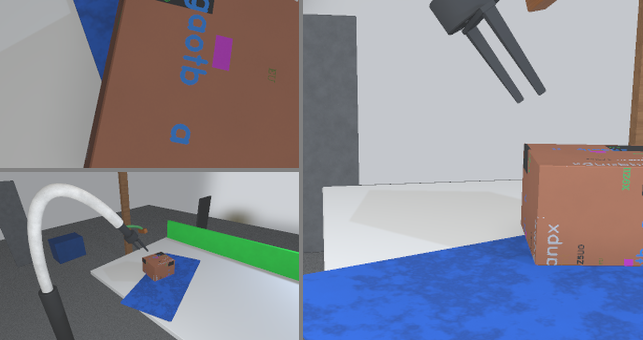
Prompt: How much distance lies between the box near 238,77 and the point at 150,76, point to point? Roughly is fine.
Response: 0.04 m

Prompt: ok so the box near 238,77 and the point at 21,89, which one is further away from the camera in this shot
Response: the point at 21,89

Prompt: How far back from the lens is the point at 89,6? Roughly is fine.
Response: 0.26 m

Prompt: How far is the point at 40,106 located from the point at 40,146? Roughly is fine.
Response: 0.03 m

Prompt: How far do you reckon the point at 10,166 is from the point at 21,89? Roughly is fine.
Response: 0.05 m

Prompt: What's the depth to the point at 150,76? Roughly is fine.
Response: 0.16 m

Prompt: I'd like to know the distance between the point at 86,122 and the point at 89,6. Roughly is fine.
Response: 0.09 m

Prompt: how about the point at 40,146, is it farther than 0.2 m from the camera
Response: yes

